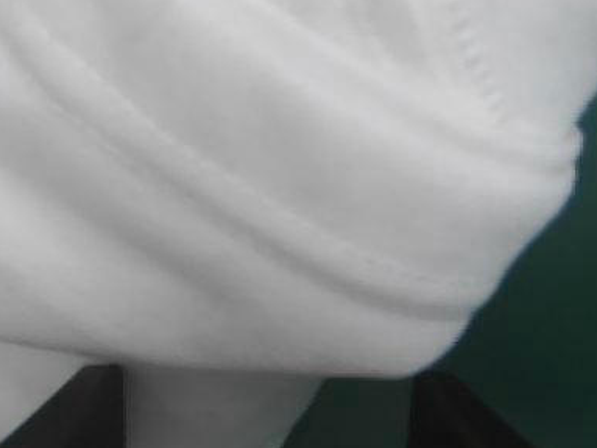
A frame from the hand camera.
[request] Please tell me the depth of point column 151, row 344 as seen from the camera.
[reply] Roughly 10.3 cm from the viewpoint.
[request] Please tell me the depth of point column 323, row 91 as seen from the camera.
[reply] Roughly 8.6 cm from the viewpoint.
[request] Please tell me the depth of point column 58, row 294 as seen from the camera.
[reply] Roughly 10.2 cm from the viewpoint.
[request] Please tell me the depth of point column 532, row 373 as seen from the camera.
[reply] Roughly 13.8 cm from the viewpoint.
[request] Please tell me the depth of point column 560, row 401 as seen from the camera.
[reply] Roughly 13.7 cm from the viewpoint.
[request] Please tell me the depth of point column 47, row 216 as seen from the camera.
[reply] Roughly 10.1 cm from the viewpoint.
